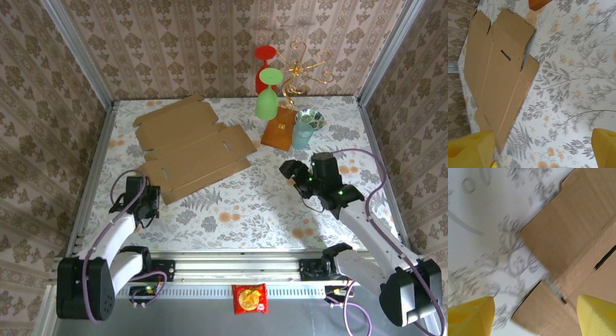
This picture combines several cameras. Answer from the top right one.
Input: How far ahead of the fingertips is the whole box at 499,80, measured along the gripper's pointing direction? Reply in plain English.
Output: I'd say 31.8 cm.
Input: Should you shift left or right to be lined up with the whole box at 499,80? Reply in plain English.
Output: Left!
